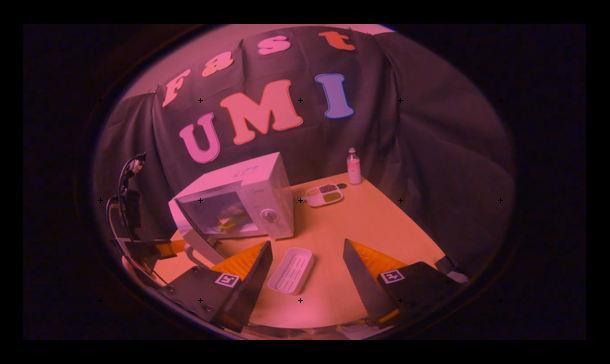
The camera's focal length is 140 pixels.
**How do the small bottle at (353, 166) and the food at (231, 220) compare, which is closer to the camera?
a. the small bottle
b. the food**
b.

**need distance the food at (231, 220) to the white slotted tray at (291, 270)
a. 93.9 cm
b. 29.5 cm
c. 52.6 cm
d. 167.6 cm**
b.

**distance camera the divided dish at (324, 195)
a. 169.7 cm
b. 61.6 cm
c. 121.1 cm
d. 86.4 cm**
b.

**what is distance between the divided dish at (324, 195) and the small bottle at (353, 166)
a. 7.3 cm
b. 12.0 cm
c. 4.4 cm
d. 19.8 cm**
d.

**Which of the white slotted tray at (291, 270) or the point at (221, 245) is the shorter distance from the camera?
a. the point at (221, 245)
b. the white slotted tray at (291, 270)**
b.

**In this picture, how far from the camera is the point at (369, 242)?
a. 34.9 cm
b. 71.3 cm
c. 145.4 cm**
a.

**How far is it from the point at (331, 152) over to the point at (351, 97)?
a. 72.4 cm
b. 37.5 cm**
b.

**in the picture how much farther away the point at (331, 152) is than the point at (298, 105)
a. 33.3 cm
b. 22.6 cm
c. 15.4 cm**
c.

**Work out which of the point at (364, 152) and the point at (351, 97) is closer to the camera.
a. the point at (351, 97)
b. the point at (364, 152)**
a.

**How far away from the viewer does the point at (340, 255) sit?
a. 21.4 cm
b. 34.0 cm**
b.

